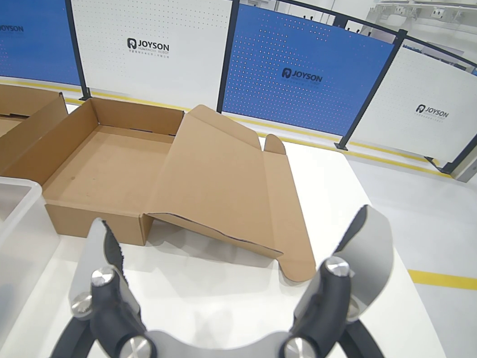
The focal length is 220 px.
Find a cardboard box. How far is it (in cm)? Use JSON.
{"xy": [115, 162], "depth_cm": 42.7}
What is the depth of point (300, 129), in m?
2.459
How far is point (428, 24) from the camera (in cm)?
215.2
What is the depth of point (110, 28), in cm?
191.2
